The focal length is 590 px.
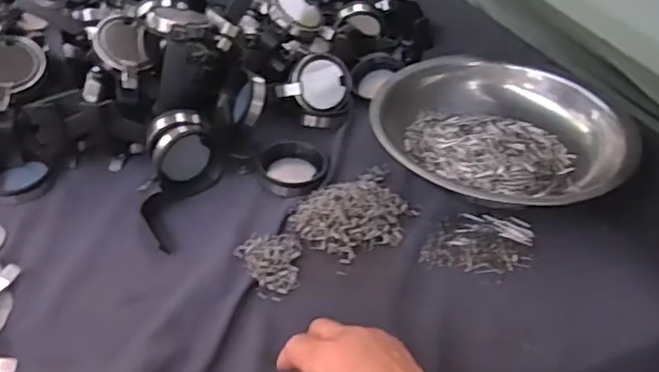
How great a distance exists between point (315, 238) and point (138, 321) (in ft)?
0.552

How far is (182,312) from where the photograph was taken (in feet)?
1.608

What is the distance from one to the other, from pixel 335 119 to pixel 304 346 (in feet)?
1.155

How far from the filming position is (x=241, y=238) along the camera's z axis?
1.809 feet

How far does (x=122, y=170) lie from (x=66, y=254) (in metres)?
0.121

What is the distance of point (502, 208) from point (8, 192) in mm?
505

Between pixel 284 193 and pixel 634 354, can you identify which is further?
pixel 284 193

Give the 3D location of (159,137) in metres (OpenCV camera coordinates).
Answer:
(-0.170, -0.049, 0.584)

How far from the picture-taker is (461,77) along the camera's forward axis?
661mm

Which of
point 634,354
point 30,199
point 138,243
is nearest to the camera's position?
point 634,354

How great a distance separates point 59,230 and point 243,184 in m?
0.182

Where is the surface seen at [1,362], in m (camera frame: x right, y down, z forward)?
(-0.255, 0.137, 0.452)

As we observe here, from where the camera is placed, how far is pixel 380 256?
539mm

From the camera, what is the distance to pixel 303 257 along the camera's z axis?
53.4 cm

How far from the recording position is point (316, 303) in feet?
1.637

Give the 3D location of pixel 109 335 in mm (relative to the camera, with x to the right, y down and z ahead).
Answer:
(-177, 121, 471)

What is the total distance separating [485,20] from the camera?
89.7cm

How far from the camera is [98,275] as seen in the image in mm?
516

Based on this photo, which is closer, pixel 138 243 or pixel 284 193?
pixel 138 243

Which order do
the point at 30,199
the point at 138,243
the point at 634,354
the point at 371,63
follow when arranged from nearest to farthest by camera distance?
the point at 634,354
the point at 138,243
the point at 30,199
the point at 371,63

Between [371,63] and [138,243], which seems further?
[371,63]

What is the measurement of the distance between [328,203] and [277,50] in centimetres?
23.2

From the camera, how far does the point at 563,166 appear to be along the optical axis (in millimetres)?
624
